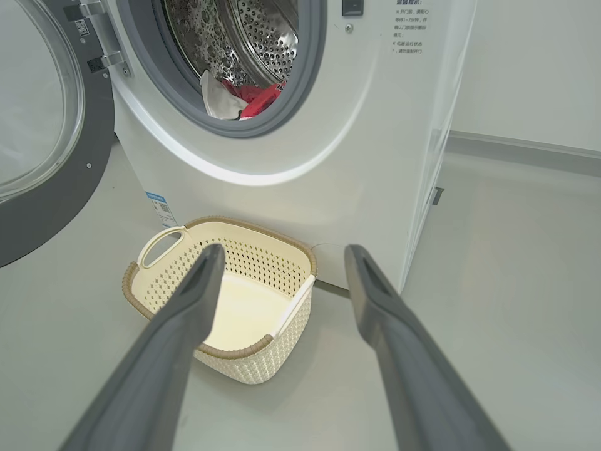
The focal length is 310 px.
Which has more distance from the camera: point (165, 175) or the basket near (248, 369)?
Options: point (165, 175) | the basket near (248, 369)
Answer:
point (165, 175)
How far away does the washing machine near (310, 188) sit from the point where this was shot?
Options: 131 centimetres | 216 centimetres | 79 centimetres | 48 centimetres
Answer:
48 centimetres
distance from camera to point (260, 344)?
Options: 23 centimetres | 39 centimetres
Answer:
39 centimetres
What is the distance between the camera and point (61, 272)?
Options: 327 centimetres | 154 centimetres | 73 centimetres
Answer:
73 centimetres
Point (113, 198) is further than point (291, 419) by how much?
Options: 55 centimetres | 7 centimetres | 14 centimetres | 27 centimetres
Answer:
55 centimetres
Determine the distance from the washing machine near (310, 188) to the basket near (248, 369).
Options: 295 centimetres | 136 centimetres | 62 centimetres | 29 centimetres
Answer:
29 centimetres
